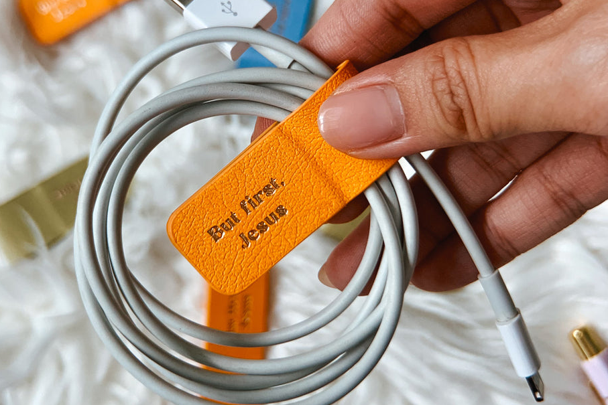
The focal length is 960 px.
Question: The spot at pixel [441, 92] and the spot at pixel [79, 318]: which of them is farther from the lens?
Answer: the spot at pixel [79, 318]

Question: Estimate the true distance between the spot at pixel [79, 318] and the white coiled charging cable at pixel [173, 332].
Answer: 5.4 cm

Question: what depth is the white coiled charging cable at
Answer: 20.9 cm

Question: Measure how far the spot at pixel [151, 317] and the spot at pixel [117, 161] are from each other.
Answer: 3.3 cm

Question: Let me know whether the spot at pixel [117, 161] is farther from the camera than 50 cm.
Answer: nope

